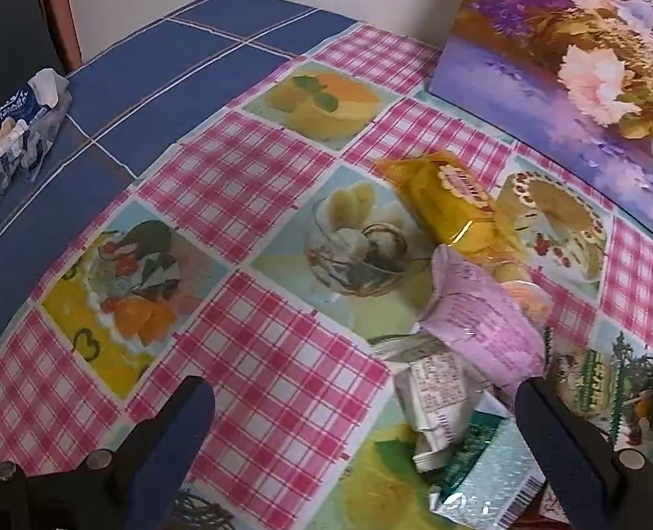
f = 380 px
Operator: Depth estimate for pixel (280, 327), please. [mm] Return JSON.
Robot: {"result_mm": 236}
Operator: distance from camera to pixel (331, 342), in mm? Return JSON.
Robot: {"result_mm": 232}
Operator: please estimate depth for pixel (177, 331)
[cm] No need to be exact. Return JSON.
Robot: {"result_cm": 23}
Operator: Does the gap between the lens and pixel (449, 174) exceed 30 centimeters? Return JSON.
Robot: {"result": false}
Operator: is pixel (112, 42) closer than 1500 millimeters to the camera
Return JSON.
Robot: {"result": true}
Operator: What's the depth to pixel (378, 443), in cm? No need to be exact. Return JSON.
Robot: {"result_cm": 20}
